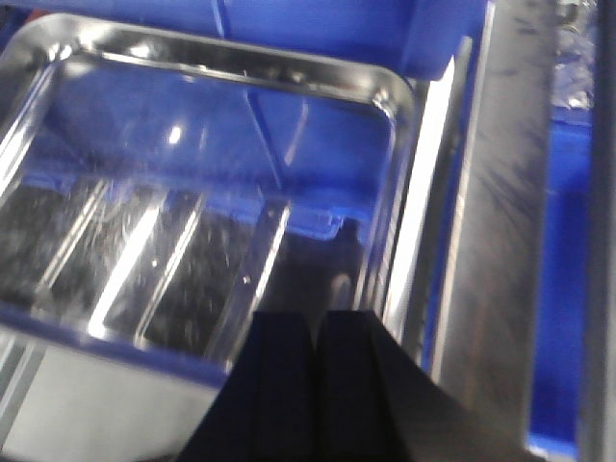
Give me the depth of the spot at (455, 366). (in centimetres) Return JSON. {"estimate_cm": 19.7}
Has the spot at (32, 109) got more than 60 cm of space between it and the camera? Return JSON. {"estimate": false}
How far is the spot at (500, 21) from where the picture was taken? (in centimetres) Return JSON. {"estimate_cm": 26.2}
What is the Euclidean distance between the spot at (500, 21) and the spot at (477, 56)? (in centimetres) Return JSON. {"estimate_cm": 2.3}
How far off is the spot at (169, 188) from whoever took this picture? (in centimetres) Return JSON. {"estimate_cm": 30.7}
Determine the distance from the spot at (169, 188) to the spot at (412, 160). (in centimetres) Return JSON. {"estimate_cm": 15.3}
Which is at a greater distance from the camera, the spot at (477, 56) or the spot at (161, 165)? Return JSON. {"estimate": "spot at (161, 165)"}
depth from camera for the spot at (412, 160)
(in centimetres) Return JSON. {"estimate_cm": 27.1}
